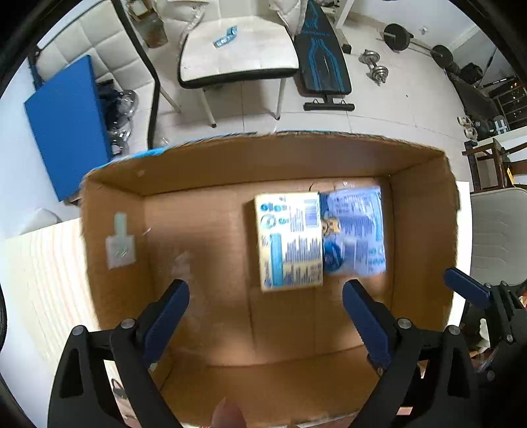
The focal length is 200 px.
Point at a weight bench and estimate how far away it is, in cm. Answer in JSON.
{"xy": [321, 59], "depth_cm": 81.8}
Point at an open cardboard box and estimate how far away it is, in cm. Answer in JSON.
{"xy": [197, 171], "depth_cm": 16.3}
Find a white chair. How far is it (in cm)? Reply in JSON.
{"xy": [237, 52], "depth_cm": 52.1}
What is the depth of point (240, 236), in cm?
22.5
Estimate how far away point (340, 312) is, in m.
0.23
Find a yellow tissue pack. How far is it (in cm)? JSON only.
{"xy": [289, 240], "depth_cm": 18.1}
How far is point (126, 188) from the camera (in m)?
0.17
